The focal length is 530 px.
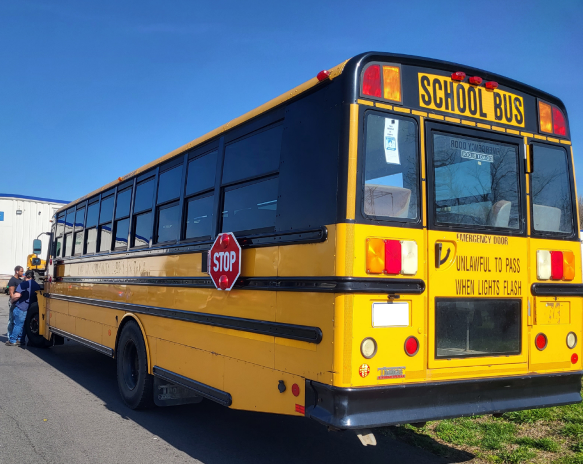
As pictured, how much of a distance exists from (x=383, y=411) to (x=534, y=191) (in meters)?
2.15

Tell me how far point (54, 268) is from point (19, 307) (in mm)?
1663

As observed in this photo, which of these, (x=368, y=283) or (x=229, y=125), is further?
(x=229, y=125)

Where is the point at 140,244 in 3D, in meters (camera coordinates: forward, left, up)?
(6.25, 1.80, -0.15)

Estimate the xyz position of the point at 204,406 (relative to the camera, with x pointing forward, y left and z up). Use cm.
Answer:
(638, 106, -213)

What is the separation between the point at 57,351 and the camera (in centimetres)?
1051

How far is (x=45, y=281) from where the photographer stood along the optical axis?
34.2 ft

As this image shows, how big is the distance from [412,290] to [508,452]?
207 centimetres

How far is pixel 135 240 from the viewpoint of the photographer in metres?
6.39

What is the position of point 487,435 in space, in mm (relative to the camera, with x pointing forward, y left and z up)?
(4824, -1801, -1869)

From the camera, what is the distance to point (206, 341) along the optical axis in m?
4.66

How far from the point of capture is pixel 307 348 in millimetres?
3438

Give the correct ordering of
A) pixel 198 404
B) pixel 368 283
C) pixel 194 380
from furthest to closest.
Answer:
1. pixel 198 404
2. pixel 194 380
3. pixel 368 283

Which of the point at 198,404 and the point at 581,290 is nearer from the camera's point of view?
the point at 581,290

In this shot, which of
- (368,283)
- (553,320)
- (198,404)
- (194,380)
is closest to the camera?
(368,283)

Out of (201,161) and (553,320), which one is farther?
(201,161)

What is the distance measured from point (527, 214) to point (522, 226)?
4.7 inches

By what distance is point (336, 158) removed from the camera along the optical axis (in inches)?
134

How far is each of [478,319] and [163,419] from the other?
12.1ft

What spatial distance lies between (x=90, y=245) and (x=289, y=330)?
5.53 meters

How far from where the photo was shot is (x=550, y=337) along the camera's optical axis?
13.2 ft

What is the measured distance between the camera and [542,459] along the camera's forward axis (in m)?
4.26

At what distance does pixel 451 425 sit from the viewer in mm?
5168
